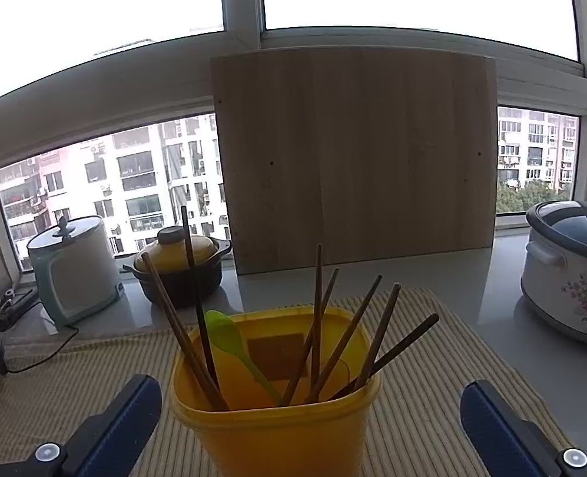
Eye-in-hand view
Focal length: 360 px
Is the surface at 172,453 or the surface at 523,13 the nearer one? the surface at 172,453
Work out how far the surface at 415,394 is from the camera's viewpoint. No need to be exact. about 36 cm
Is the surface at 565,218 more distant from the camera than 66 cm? no
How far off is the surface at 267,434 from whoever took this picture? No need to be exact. about 20 cm
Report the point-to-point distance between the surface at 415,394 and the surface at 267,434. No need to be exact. about 23 cm
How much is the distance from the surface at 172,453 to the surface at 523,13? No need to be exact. about 115 cm
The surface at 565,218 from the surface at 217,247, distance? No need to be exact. about 60 cm
